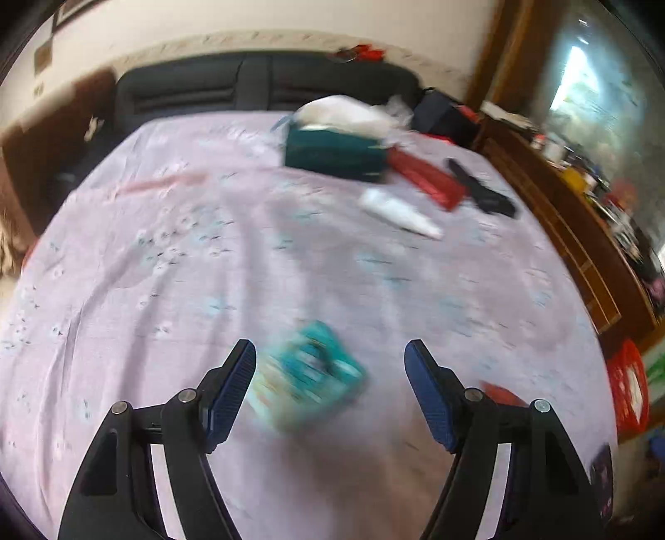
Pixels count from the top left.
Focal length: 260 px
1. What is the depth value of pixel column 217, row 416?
Close to 2.6 in.
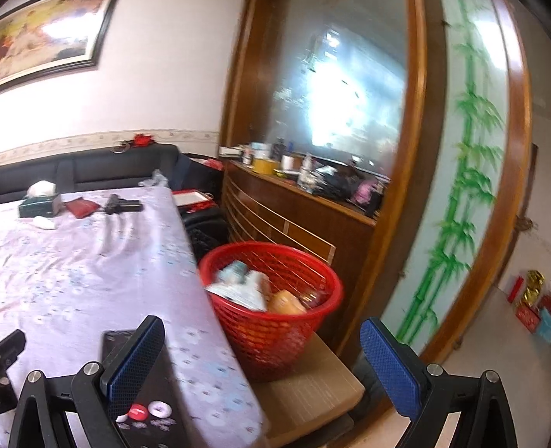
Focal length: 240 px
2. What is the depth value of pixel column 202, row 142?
Close to 72.6 in.
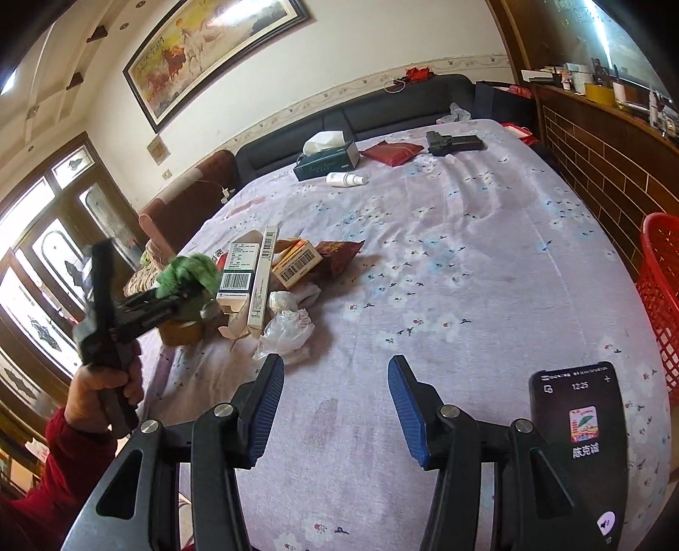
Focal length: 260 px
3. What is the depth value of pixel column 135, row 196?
Close to 103.0 in.
